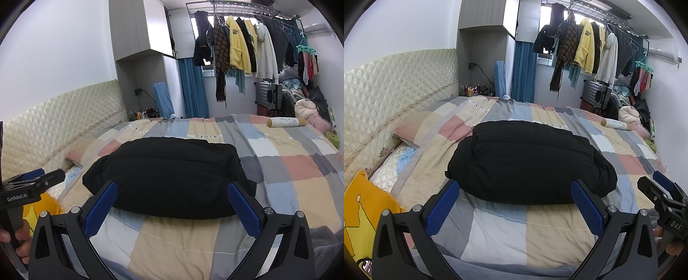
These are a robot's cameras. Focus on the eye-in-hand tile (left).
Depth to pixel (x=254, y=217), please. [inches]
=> 2.5 in
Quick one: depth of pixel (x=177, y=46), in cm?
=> 178.7 cm
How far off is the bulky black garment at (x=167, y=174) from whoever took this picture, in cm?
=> 33.8 cm
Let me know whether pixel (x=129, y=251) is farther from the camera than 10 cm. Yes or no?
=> yes
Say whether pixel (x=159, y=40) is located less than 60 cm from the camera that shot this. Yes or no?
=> no
